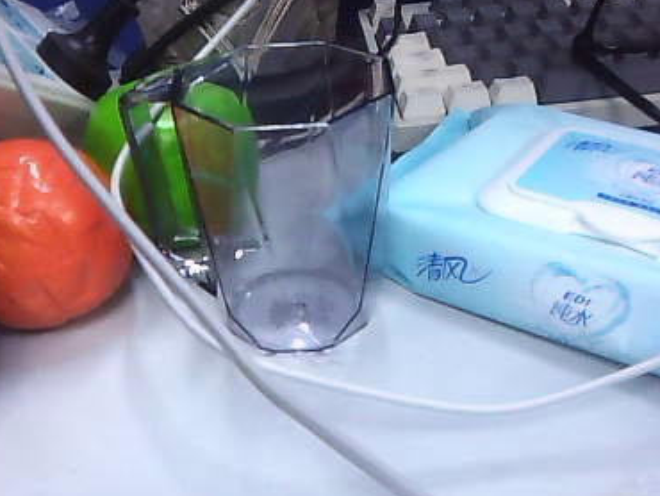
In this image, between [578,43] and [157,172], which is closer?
[157,172]

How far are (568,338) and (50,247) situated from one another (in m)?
0.200

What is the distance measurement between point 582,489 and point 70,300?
0.666 ft

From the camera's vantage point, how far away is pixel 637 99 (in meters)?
0.433

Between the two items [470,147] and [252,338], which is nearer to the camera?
[252,338]

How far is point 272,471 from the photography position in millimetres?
270

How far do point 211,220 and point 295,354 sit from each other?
0.214 ft

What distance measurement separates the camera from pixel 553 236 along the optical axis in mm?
312

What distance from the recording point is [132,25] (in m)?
0.490

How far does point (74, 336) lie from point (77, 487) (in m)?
0.083

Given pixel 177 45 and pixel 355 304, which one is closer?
pixel 355 304

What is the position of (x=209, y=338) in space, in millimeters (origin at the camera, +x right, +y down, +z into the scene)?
(-49, 37, 324)

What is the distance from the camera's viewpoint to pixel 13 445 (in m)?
0.282

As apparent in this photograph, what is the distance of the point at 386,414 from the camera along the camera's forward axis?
292 millimetres

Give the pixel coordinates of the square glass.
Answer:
(280, 193)

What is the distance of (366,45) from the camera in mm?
503

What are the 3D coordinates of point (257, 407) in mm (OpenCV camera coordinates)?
(-27, 59, 296)

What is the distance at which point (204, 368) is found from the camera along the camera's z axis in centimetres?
31.5
